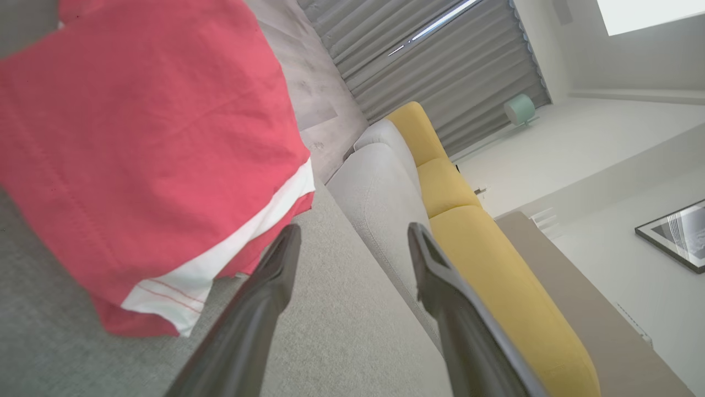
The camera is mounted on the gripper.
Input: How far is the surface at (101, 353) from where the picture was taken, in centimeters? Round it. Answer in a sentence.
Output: The surface at (101, 353) sits 11 centimeters from the camera.
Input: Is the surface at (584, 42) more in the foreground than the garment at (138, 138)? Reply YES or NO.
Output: NO
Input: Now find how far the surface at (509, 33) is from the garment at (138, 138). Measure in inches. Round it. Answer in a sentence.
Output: distance from the garment at (138, 138) to the surface at (509, 33) is roughly 152 inches
